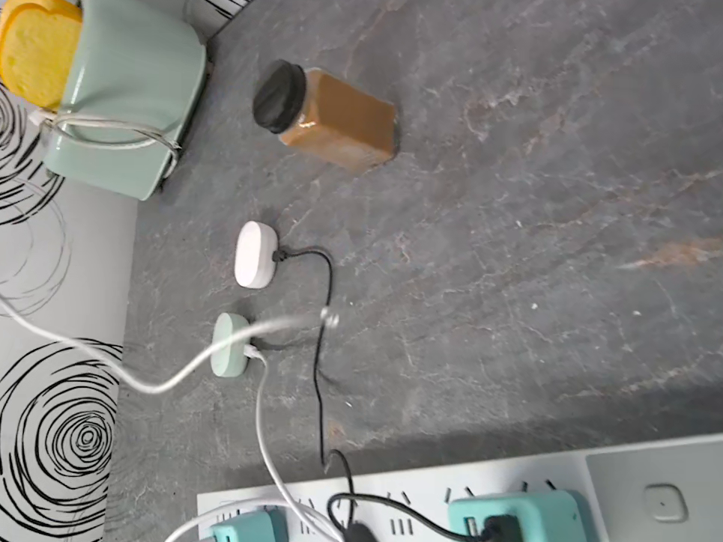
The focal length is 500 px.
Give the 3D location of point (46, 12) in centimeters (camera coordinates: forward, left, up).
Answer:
(52.6, 36.5, 28.2)

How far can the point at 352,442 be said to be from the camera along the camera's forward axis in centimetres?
35.7

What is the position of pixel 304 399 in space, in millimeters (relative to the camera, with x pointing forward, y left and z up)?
(397, 47, -95)

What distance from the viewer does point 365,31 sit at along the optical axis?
48.1cm

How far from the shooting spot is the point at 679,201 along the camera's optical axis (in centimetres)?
29.6

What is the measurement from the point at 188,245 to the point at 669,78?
48.6 centimetres

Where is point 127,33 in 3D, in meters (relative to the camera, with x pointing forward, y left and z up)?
(0.574, 0.286, 0.272)

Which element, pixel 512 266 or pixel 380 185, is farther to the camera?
pixel 380 185

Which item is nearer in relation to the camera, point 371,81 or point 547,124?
point 547,124

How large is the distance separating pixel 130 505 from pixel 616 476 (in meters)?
0.473

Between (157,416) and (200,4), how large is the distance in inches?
19.19

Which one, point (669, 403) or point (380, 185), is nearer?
point (669, 403)

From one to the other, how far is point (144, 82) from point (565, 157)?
50.4 cm

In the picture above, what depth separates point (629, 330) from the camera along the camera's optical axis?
29.2cm

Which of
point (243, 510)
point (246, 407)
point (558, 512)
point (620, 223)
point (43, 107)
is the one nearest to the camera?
point (558, 512)

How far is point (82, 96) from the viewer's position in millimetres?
573

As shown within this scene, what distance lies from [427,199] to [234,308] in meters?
0.220

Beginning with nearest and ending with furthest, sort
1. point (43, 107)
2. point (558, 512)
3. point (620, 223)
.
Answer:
point (558, 512) < point (620, 223) < point (43, 107)

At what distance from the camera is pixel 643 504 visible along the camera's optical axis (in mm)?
245

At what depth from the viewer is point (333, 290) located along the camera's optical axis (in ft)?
1.392

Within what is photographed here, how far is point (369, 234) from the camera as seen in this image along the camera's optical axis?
16.71 inches

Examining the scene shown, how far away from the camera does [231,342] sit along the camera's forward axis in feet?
1.454

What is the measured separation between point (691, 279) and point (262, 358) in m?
0.296
